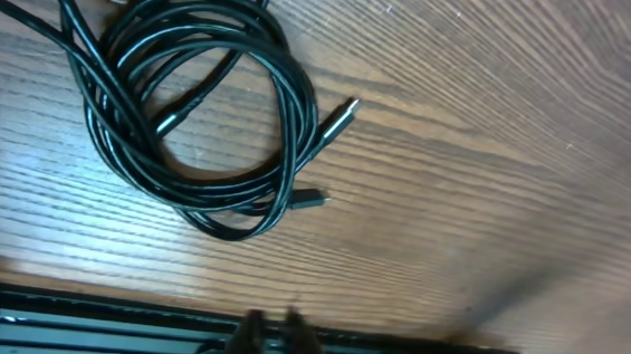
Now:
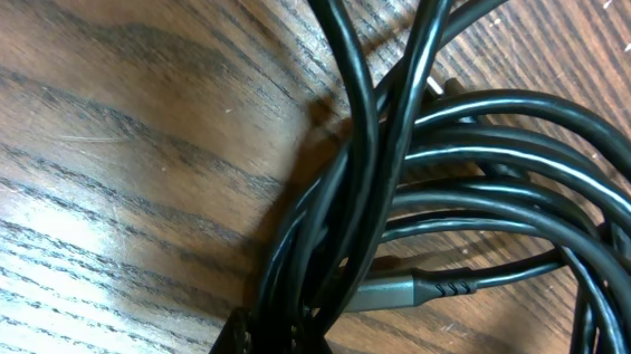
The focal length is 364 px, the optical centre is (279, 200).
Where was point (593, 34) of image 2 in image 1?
out of view
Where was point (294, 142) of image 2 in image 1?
out of view
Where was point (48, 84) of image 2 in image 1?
out of view
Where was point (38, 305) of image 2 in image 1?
[24, 80]
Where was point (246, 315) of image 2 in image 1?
on the gripper
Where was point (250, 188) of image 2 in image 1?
out of view
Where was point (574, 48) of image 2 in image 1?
out of view
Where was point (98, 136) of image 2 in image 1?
out of view
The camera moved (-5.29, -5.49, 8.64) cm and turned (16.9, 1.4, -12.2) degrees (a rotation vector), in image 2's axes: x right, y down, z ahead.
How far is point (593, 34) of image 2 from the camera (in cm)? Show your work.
In image 1: out of view, so can't triangulate
Depth by eye ≈ 8.8 cm
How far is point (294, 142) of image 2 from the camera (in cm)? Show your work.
In image 1: out of view, so can't triangulate
Depth by eye ≈ 8.5 cm
